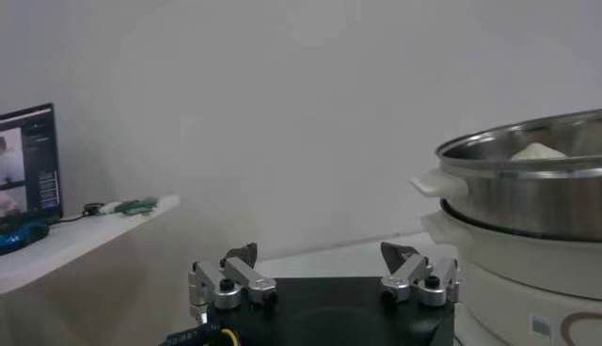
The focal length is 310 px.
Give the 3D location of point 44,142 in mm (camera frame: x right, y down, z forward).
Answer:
(-555, -71, 654)

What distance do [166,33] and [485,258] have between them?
0.743 meters

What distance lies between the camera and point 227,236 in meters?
0.753

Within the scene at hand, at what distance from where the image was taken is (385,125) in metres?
0.664

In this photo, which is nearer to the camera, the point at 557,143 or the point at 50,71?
the point at 557,143

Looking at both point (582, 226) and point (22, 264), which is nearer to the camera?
point (582, 226)

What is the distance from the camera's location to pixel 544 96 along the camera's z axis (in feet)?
2.017

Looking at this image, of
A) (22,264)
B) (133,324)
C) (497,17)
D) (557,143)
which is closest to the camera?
(22,264)

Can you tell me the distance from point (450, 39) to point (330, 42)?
0.241 m

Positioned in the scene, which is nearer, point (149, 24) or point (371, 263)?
point (371, 263)

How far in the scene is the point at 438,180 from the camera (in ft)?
1.174

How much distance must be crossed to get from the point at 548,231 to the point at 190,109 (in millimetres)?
681

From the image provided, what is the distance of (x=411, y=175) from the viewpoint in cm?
67.7

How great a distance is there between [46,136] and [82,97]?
0.446 ft

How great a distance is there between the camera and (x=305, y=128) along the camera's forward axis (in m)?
0.685

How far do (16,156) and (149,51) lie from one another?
1.190 ft

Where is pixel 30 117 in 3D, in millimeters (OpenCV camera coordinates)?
(-590, -125, 660)

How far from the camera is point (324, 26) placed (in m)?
0.645

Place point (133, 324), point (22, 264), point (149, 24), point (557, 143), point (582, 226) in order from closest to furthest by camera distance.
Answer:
point (582, 226)
point (22, 264)
point (557, 143)
point (149, 24)
point (133, 324)

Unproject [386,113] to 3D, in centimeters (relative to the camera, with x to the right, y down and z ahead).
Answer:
(17.5, -13.3, 65.9)

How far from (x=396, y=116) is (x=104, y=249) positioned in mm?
790

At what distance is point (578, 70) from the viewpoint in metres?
0.599

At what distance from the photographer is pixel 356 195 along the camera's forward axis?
699 millimetres
